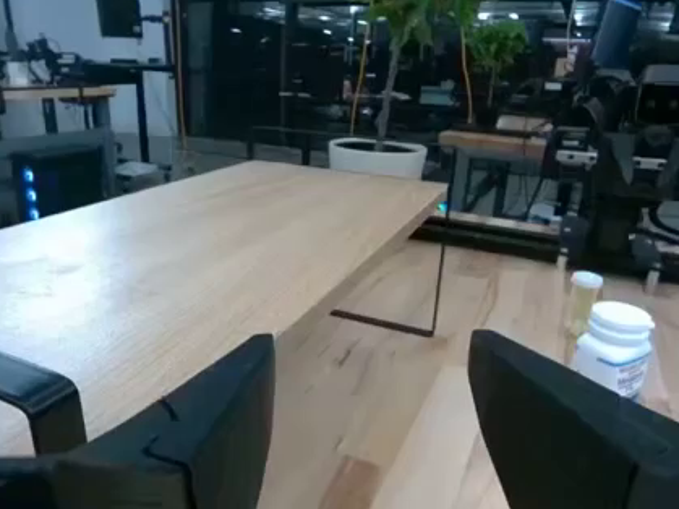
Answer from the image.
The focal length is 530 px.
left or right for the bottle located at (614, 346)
Right for the bottle located at (614, 346).

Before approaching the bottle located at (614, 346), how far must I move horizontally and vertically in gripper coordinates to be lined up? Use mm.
Move 192 millimeters right and 121 millimeters down.

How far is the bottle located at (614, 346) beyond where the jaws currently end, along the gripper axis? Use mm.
226 millimeters from the fingertips.

